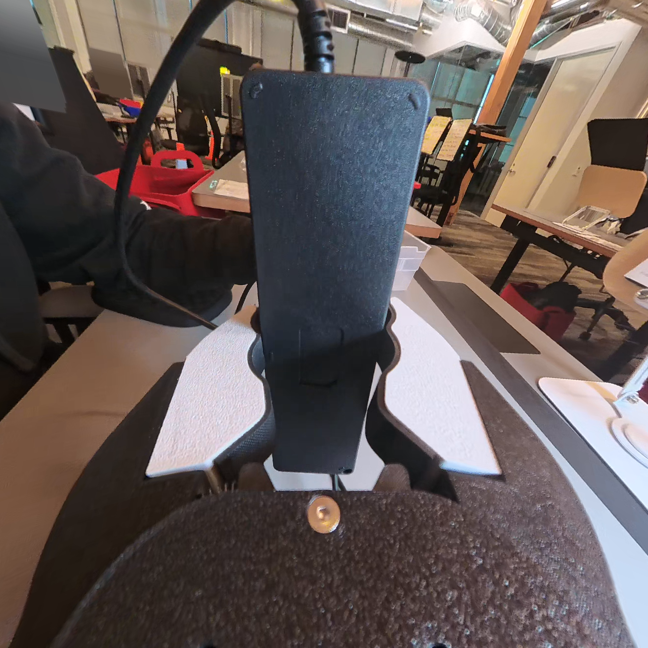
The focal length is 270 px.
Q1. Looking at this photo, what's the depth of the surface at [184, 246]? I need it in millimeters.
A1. 364 mm

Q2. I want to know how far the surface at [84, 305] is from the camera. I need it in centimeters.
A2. 44.4 cm

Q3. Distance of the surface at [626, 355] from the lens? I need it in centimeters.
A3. 150.7 cm

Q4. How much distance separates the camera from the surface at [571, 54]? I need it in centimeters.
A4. 385.6 cm

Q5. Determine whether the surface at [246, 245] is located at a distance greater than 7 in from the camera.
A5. Yep

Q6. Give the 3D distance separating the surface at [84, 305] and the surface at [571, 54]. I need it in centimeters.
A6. 642.5 cm

